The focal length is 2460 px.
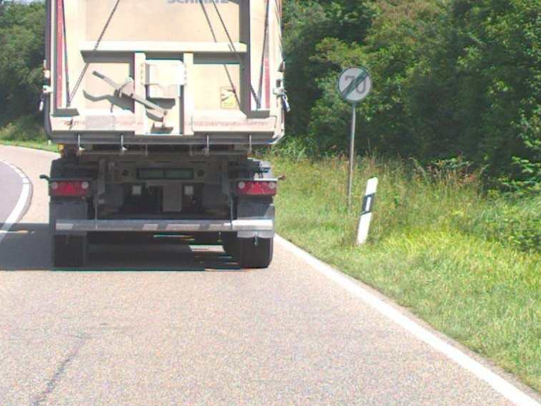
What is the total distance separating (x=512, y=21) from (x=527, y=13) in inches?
24.0

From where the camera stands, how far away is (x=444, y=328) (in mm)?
19684

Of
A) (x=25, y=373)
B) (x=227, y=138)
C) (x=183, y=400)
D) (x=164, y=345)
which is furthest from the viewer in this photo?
(x=227, y=138)

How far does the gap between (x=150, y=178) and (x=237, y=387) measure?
39.5 feet

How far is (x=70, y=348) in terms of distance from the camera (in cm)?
1752

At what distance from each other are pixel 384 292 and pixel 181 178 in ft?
11.1

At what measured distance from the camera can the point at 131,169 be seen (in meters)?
26.0

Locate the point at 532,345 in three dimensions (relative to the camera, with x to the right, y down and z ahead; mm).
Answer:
(1813, 978, 17046)

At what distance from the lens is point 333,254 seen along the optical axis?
101ft

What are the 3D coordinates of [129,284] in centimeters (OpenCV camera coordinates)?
(-143, 82, 2511)

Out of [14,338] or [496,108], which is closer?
[14,338]

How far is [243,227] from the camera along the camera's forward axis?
26.3 metres

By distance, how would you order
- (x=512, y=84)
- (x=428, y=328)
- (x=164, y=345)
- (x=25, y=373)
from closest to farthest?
(x=25, y=373)
(x=164, y=345)
(x=428, y=328)
(x=512, y=84)

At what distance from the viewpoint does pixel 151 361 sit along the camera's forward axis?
1640 centimetres

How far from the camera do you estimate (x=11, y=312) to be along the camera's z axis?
67.9ft

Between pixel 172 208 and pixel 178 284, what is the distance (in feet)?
10.4

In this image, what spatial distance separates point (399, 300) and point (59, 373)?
7.49m

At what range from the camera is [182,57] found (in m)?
25.5

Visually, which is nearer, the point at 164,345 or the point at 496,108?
the point at 164,345

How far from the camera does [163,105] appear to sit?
83.2 ft

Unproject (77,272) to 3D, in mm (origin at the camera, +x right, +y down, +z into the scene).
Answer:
(-2081, 745, 26546)

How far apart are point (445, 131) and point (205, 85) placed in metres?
33.9
